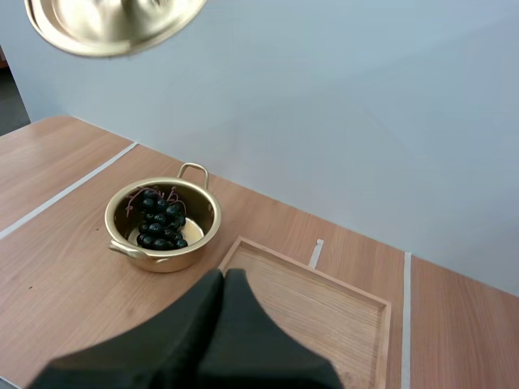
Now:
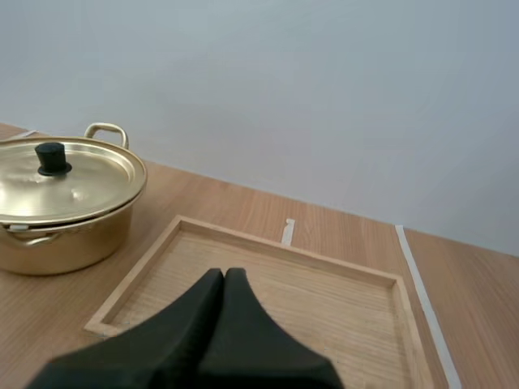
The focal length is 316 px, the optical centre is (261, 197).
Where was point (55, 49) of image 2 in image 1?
[158, 92]
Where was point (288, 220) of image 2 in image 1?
[318, 240]
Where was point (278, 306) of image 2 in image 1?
[299, 312]
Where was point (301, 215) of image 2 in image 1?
[329, 236]
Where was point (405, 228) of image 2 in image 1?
[413, 255]
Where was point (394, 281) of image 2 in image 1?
[384, 305]
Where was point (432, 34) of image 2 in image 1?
[450, 124]
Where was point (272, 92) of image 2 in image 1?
[317, 145]
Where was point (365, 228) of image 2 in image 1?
[379, 252]
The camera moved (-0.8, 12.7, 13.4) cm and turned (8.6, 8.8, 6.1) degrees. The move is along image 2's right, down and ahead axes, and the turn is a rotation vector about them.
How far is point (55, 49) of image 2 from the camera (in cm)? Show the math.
Match in image 1: (158, 92)
Lens distortion: small
Without the rotation = (158, 92) rotated by (-8.6, -8.8, -6.1) degrees = (97, 152)
Shift in y = 152 − 49 = 103 px
Pixels from centre = 152 − 197 = -45 px
Depth = (focal length × move down − pixels from centre × move ahead) / shift = (316 × 12.7 − (-45) × 13.4) / 103 = (4013.2 − (-603)) / 103 = 4616.2 / 103 = 44.8 cm
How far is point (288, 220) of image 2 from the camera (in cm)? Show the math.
Match in image 1: (318, 240)
Lens distortion: small
Without the rotation = (318, 240) rotated by (-8.6, -8.8, -6.1) degrees = (277, 285)
Shift in y = 285 − 220 = 65 px
Pixels from centre = 285 − 197 = 88 px
Depth = (focal length × move down − pixels from centre × move ahead) / shift = (316 × 12.7 − 88 × 13.4) / 65 = (4013.2 − 1179.2) / 65 = 2834 / 65 = 43.6 cm
